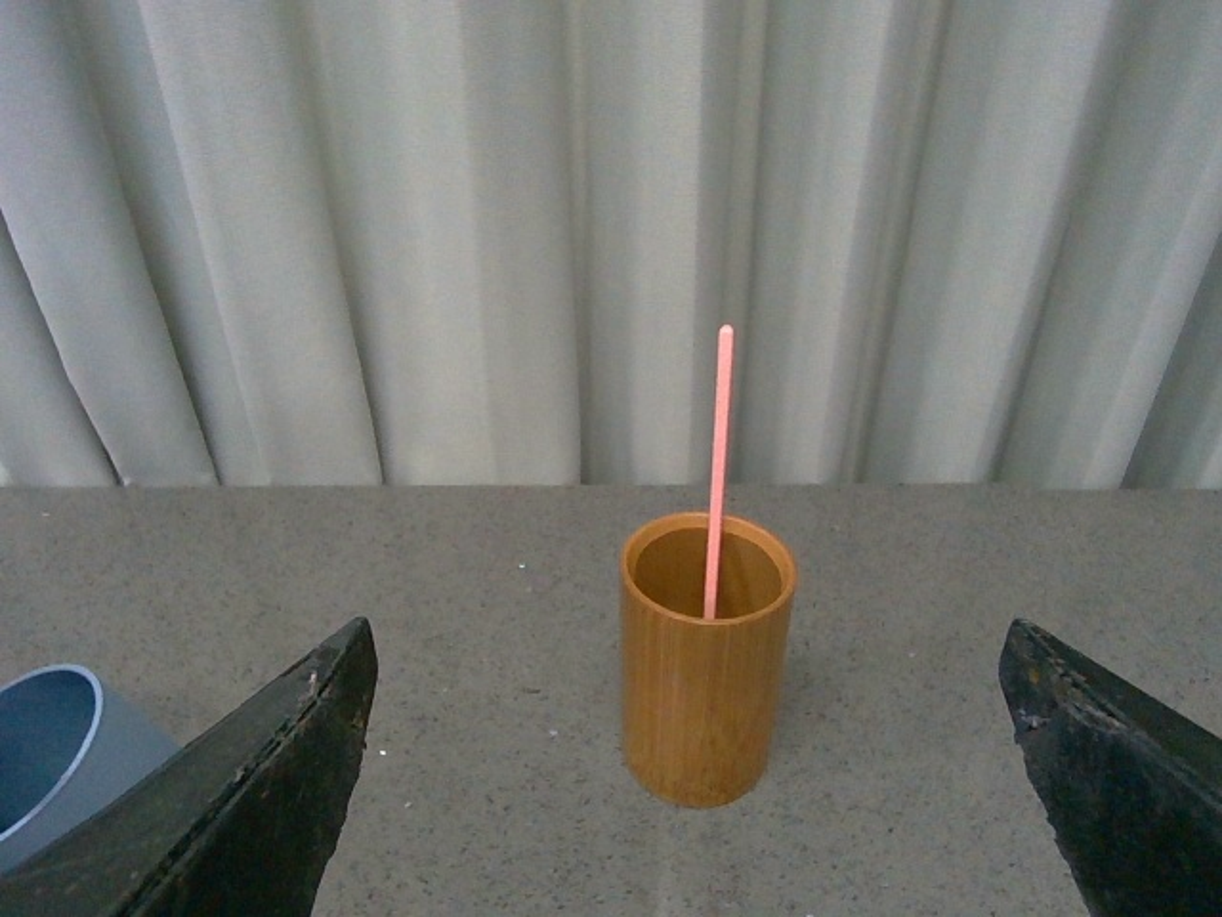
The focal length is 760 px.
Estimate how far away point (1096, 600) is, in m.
0.525
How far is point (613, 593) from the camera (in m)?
0.532
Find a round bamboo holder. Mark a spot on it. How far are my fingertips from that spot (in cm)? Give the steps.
Where the fingertips would meet: at (671, 638), depth ≈ 10.0 cm
Round bamboo holder: at (707, 690), depth ≈ 34.1 cm
Forward = object depth − fingertip depth = 34.1 − 10.0 = 24.1 cm
Right of the fingertips ≈ 3.5 cm
Down from the fingertips ≈ 7.7 cm
Distance = √(forward² + right² + down²) = √(24.1² + 3.5² + 7.7²) = 25.5 cm
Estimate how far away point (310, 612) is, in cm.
51.7
